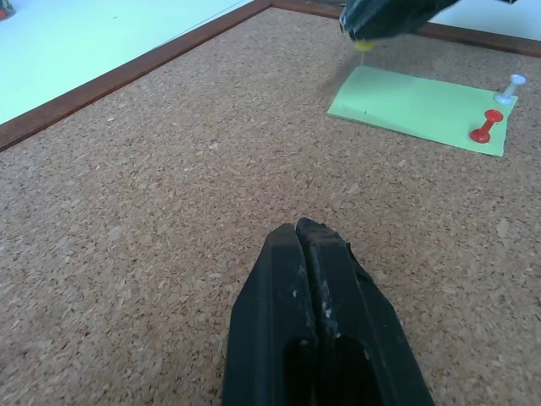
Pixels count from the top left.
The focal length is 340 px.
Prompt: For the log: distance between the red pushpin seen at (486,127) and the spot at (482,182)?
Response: 2.9 cm

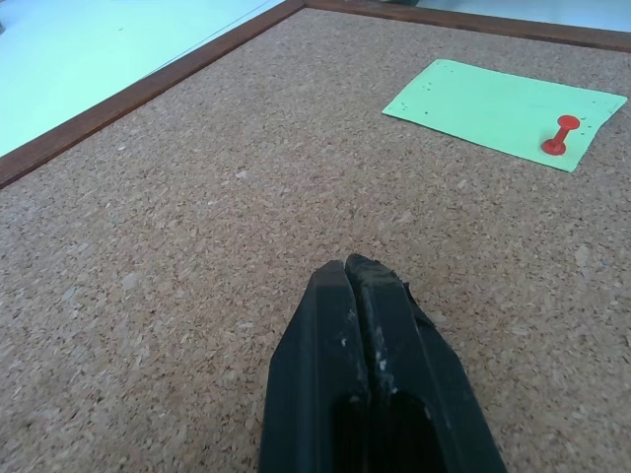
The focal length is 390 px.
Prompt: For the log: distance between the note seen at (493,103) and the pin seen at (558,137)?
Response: 3.6 cm

